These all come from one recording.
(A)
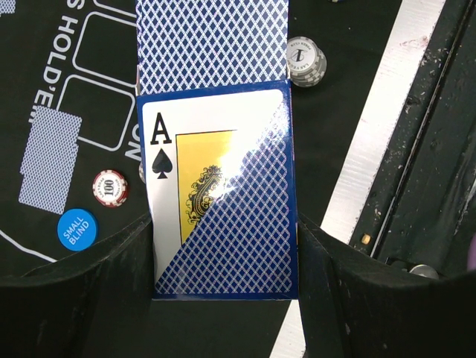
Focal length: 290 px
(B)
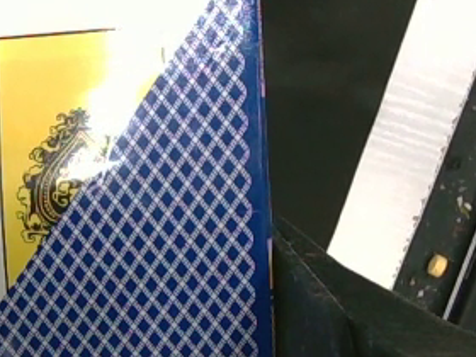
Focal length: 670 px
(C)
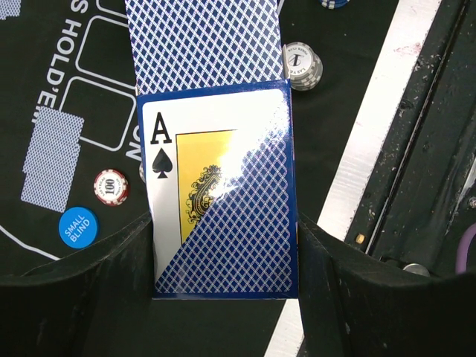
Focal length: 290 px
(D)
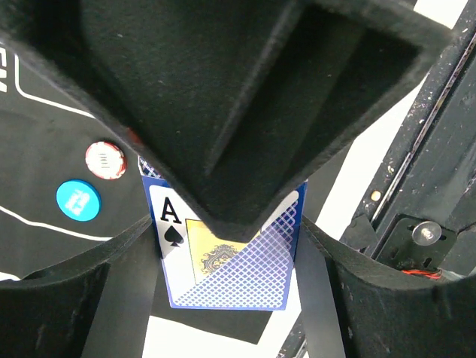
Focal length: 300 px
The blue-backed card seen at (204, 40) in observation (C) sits 12 cm from the camera.
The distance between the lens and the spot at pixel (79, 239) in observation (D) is 36 cm.
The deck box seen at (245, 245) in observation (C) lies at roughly 12 cm from the camera.
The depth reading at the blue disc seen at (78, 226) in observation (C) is 35 cm.
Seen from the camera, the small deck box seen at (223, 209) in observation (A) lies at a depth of 12 cm.
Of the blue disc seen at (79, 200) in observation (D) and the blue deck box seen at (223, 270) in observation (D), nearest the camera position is the blue deck box.
